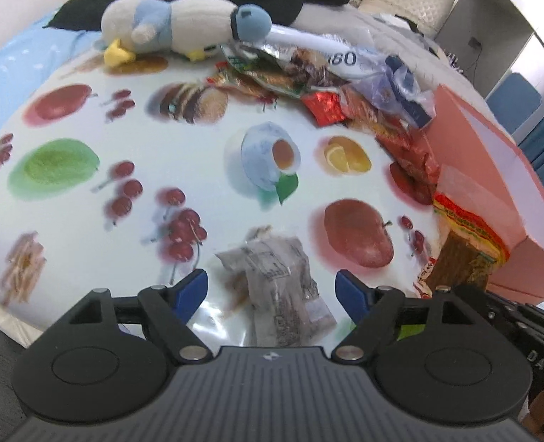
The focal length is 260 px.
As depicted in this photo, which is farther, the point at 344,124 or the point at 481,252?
the point at 344,124

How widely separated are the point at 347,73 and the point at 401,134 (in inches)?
5.75

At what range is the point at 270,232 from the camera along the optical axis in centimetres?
23.1

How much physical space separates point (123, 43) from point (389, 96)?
42.2 centimetres

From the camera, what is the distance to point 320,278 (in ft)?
0.718

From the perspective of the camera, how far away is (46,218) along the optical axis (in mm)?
163

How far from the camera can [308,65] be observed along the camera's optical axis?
33.2 centimetres

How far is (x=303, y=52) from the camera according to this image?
0.336 metres

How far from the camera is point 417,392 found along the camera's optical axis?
0.042 meters

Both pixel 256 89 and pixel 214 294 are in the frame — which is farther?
pixel 256 89

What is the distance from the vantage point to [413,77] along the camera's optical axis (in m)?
0.378

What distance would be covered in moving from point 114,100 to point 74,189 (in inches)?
5.80

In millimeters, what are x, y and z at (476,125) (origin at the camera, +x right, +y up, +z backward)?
(418, 191, -395)

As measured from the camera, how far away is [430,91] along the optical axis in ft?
1.216

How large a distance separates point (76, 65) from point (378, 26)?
0.833 meters

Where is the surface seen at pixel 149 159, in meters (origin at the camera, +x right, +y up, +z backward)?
(-0.119, 0.059, -0.234)

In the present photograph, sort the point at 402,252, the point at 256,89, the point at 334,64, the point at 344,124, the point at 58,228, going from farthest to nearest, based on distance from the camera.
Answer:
the point at 334,64 > the point at 344,124 > the point at 256,89 > the point at 402,252 > the point at 58,228
